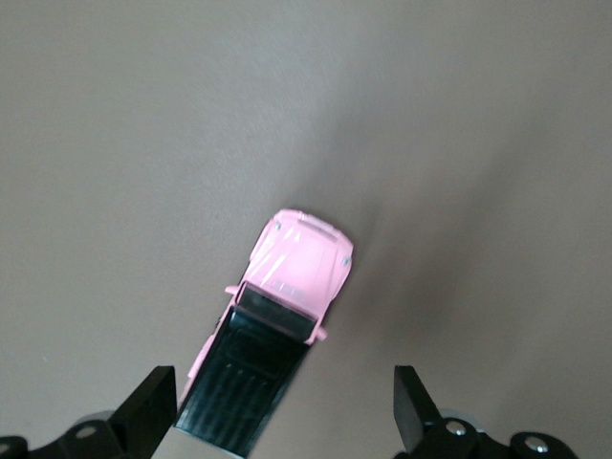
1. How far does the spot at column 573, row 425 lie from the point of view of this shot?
231 mm
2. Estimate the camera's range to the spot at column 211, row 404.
183 mm
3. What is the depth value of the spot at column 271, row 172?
213 mm
